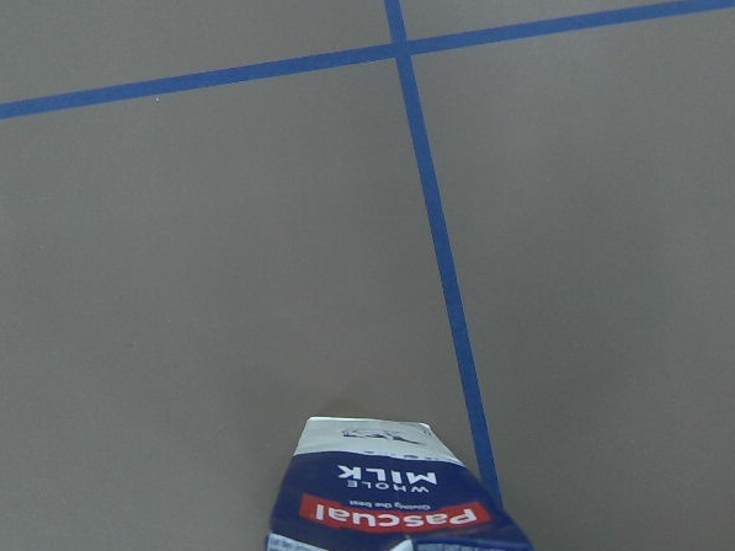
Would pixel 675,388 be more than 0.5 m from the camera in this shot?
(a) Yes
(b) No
b

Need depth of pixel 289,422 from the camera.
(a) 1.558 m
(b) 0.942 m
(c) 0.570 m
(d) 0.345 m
d

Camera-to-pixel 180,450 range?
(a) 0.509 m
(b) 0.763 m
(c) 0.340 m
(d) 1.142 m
c

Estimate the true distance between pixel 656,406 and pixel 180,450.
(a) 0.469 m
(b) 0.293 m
b

